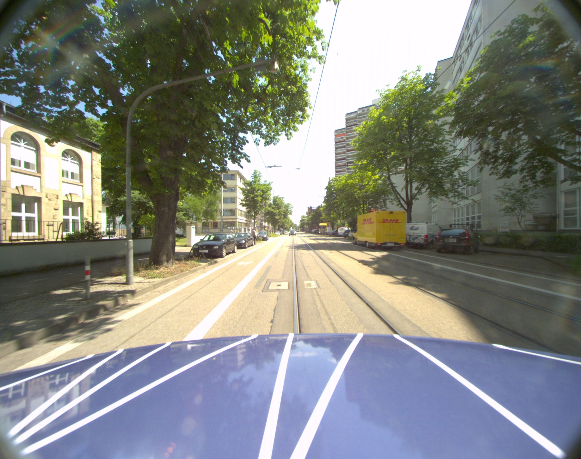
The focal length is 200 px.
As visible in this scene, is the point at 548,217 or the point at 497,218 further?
the point at 497,218

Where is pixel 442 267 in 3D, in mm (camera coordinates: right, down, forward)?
(6564, 1532, 8884)

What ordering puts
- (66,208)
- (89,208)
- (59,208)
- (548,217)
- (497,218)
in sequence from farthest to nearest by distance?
(497,218), (548,217), (89,208), (66,208), (59,208)

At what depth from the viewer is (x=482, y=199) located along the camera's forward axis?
63.0 feet

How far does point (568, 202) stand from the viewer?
658 inches

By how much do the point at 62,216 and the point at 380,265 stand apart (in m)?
19.4

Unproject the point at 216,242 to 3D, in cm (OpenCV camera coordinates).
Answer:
(-453, 63, 1233)

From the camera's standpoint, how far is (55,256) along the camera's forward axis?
760cm

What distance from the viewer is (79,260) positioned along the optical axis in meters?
8.44

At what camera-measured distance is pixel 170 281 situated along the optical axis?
658cm

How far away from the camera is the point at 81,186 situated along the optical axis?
567 inches

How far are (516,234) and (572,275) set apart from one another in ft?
44.7

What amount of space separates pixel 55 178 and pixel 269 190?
1730 centimetres

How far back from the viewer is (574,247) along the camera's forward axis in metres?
11.7

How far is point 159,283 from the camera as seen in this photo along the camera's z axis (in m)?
6.34

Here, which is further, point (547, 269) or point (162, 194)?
point (547, 269)

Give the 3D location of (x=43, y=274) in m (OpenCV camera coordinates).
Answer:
(-8.75, 1.51, 7.19)

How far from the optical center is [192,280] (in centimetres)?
728

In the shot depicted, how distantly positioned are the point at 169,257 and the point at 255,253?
24.7 ft

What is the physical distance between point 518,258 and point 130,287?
59.4 ft

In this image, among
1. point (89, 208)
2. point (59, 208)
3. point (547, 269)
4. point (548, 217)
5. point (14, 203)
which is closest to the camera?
point (547, 269)

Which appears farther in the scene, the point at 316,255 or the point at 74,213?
the point at 74,213

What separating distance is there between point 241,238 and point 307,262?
9840 mm
